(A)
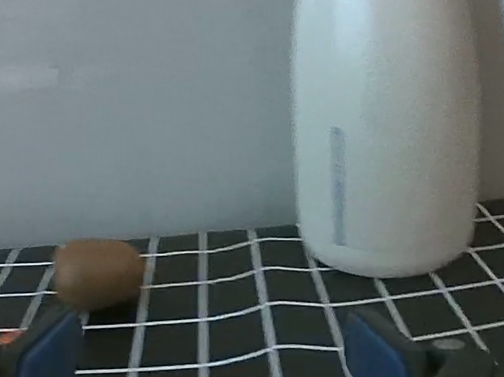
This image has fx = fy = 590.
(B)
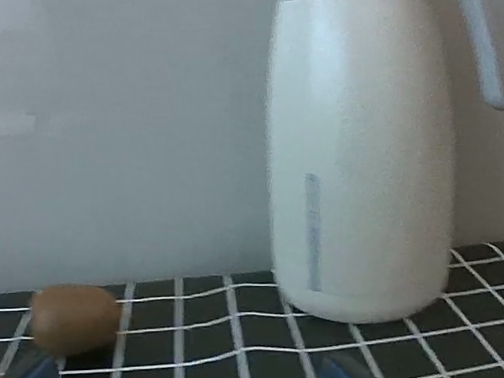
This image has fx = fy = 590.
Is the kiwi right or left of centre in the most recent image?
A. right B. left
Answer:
B
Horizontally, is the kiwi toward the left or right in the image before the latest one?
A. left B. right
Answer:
A
